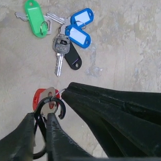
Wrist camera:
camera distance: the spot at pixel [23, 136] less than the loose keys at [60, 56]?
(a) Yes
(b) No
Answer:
a
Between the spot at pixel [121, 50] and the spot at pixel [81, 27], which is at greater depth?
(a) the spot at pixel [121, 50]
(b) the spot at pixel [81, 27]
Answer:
a
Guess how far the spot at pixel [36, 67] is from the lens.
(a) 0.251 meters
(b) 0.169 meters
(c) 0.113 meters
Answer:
a
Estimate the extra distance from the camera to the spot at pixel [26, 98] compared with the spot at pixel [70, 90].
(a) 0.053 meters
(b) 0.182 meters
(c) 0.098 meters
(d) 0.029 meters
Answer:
c
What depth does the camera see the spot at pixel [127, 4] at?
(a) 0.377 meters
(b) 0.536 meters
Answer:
a
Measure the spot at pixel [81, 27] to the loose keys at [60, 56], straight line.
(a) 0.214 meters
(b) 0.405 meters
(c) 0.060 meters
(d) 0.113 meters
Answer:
c
